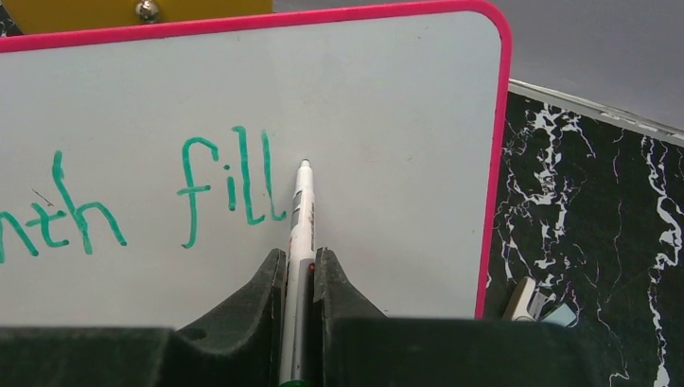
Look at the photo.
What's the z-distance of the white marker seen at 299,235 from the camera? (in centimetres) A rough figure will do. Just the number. 15
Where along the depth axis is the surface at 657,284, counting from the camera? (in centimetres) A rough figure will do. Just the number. 42
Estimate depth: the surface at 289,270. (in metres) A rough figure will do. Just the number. 0.12
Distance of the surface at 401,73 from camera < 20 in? Yes.
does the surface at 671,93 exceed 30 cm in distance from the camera Yes.
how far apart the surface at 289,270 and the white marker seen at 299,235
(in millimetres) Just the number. 28
